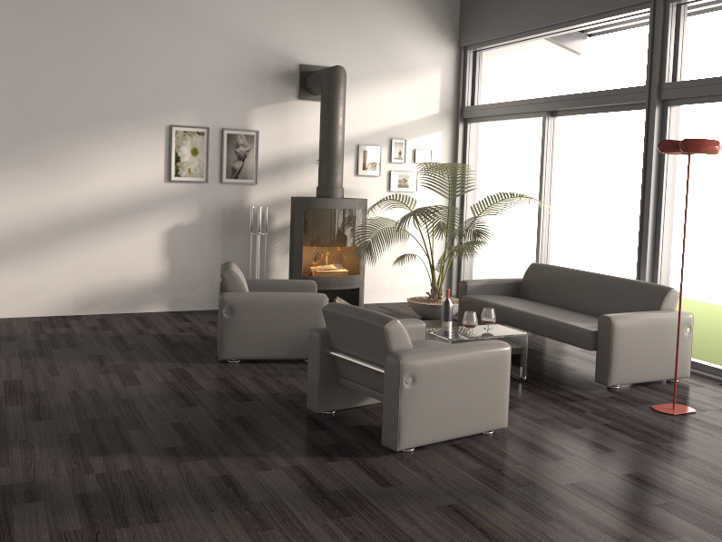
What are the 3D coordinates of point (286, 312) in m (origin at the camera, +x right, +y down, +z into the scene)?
(-0.58, 0.32, 6.26)

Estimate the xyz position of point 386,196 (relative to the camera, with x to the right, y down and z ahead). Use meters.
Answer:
(0.29, -0.83, 8.87)

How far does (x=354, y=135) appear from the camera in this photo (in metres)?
9.10

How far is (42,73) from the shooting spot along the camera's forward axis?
25.2ft

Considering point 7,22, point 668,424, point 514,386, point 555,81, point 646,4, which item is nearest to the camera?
point 668,424

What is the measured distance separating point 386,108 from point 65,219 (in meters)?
3.68

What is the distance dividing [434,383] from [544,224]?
437 centimetres

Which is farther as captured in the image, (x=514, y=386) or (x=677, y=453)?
(x=514, y=386)

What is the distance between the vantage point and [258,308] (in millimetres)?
6222

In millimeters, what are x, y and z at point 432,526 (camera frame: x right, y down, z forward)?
(304, 1081, 3464)

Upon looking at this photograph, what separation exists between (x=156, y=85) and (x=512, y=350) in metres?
4.59

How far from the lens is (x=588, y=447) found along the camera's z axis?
4532mm

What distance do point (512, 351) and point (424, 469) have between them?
2.03 meters

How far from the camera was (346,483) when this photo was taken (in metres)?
3.91

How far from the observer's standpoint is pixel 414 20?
9.23 meters

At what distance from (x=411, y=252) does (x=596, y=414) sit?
4.64 meters

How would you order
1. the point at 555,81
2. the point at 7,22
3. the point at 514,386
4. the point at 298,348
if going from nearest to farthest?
the point at 514,386 → the point at 298,348 → the point at 7,22 → the point at 555,81

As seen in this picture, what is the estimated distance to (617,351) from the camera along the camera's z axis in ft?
18.9

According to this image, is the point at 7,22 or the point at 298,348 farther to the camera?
the point at 7,22

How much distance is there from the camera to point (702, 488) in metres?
3.95

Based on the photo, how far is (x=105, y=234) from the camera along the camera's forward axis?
320 inches

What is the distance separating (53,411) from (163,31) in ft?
14.9

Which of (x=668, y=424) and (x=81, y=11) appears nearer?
(x=668, y=424)
